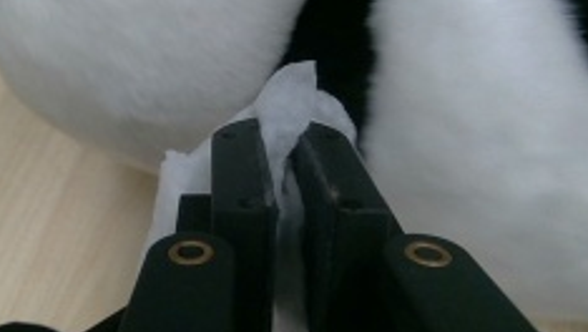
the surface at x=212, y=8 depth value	119 mm.
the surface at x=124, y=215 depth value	221 mm.
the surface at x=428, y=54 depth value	114 mm.
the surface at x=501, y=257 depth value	123 mm.
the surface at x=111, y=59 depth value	123 mm.
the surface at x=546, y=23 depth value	107 mm.
